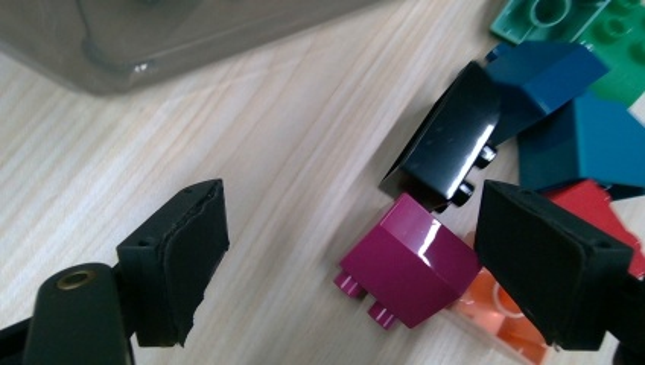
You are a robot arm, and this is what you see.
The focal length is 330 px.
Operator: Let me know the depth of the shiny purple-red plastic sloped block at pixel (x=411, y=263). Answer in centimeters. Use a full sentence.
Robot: The distance from the camera to the shiny purple-red plastic sloped block at pixel (x=411, y=263) is 10.0 centimeters.
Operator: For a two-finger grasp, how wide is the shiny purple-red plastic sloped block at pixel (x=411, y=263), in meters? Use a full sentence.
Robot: The width across the shiny purple-red plastic sloped block at pixel (x=411, y=263) works out to 0.033 meters.
